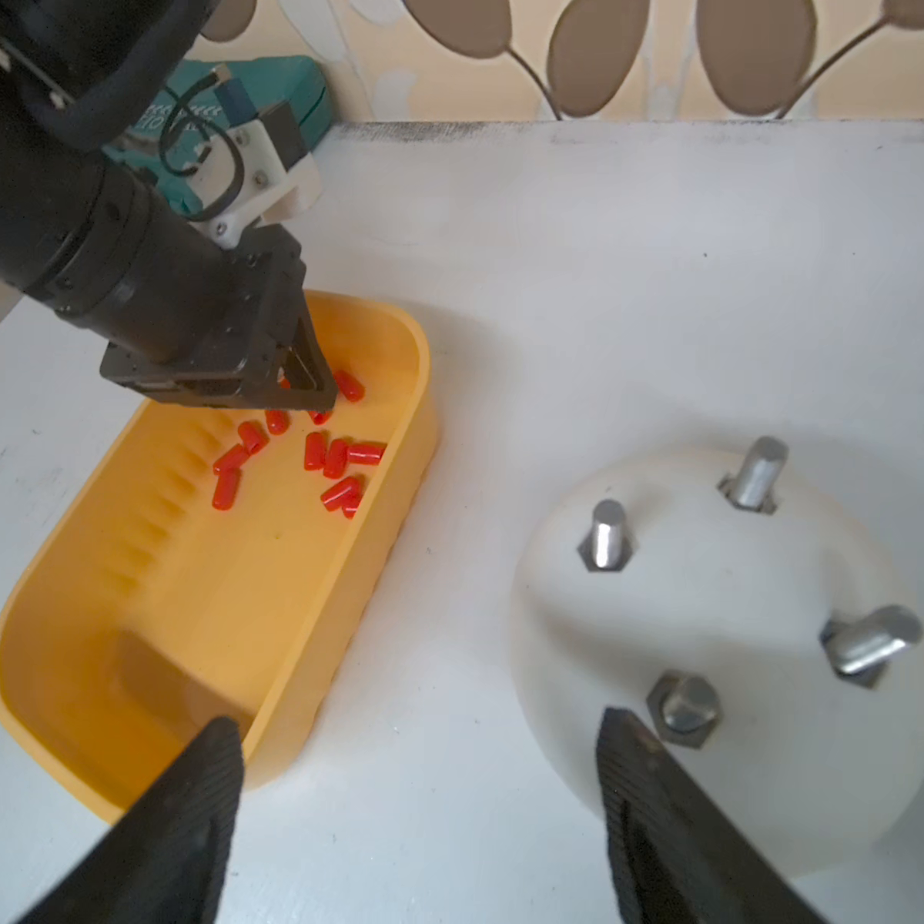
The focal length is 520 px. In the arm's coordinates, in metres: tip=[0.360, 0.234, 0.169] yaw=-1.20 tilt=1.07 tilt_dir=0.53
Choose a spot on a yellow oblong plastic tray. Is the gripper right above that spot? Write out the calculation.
Yellow oblong plastic tray: pixel (181, 614)
Spot straight below the gripper: (517, 787)
Gap right in the image ≈ -0.188 m
Gap up in the image ≈ 0.083 m
Image right, in the arm's axes = (cos(yaw), sin(yaw)) = (cos(-1.20), sin(-1.20)) = (0.362, -0.932)
Image up, in the arm's axes = (-sin(yaw), cos(yaw)) = (0.932, 0.362)
Move = gap right * image right + gap up * image up = -0.188 * (0.362, -0.932) + 0.083 * (0.932, 0.362) = (0.009, 0.205) m
Goal = tip + move = (0.360, 0.234) + (0.009, 0.205) = (0.369, 0.439) m
Length of the move = sqrt(0.009^2 + 0.205^2) = 0.205 m
Lined up (within 0.02 m)? 0.205 >= 0.02, so no
